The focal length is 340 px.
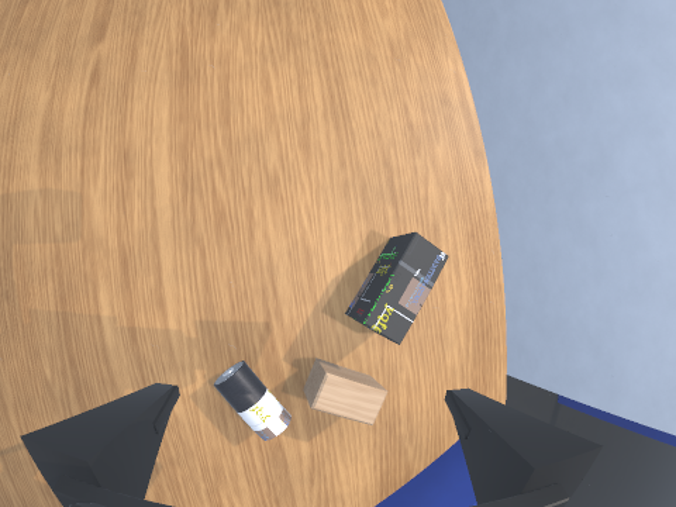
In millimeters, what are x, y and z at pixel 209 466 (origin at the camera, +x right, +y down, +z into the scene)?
(-93, 158, 208)

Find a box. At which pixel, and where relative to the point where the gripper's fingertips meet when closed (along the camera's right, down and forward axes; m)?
[397,286], offset (0.043, -0.027, 0.097)

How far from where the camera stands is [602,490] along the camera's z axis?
138.7cm

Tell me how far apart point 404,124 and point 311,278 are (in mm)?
138

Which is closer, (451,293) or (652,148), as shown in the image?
(451,293)

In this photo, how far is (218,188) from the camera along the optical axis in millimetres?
220

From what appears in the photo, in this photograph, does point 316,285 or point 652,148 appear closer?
point 316,285

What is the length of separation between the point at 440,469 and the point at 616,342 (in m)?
0.451

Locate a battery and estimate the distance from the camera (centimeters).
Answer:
(252, 400), 19.4 centimeters

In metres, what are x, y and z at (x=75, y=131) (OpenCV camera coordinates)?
(-0.196, -0.092, 0.194)

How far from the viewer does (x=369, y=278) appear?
0.232 m

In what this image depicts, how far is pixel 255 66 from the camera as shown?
0.749 ft

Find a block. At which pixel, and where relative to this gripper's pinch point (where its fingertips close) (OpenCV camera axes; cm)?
(344, 392), offset (1.2, 3.7, 9.3)

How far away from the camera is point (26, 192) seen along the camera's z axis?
18.3 cm

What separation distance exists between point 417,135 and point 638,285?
0.466m

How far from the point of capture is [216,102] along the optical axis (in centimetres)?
22.1

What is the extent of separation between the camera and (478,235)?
0.264m

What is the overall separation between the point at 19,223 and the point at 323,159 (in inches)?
9.51

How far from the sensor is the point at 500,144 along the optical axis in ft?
2.317
